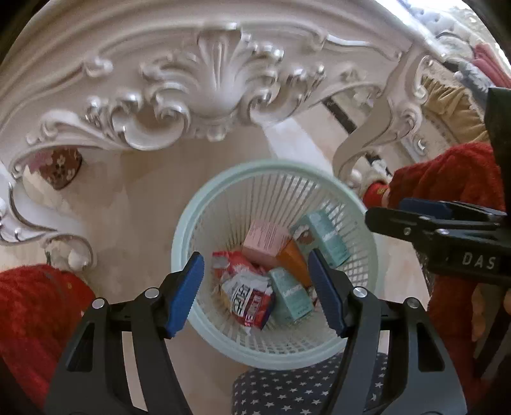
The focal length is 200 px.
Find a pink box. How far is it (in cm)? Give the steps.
Position in the image: (265, 239)
Edges: (258, 263), (273, 224)
Apparent size = sqrt((273 - 258)**2 + (263 - 224)**2) = 42 px
True size ~ 7.4 cm
Distance from the camera = focal length * true size / apparent size = 200 * 7.4 / 42 = 35.2 cm
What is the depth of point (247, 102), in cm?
17.6
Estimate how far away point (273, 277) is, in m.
0.27
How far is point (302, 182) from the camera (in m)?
0.27
